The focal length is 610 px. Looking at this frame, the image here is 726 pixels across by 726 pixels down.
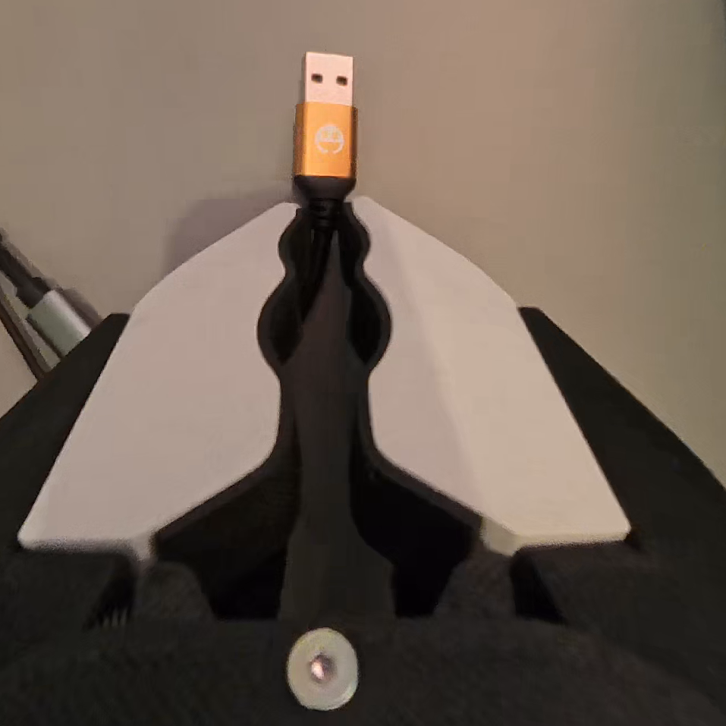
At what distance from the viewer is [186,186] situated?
0.15 m

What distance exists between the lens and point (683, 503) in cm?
7.4

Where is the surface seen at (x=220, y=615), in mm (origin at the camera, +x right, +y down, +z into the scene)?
(-34, 54, 153)

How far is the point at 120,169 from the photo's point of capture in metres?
0.15

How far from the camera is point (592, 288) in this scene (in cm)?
15.4

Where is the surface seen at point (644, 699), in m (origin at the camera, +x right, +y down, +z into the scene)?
(0.022, 0.025, 0.056)

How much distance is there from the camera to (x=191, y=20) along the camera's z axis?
5.95 inches

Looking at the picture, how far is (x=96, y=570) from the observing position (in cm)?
6.6

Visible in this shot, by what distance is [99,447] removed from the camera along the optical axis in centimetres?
7.6

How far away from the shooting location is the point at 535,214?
15.4 centimetres

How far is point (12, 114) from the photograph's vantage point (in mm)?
150
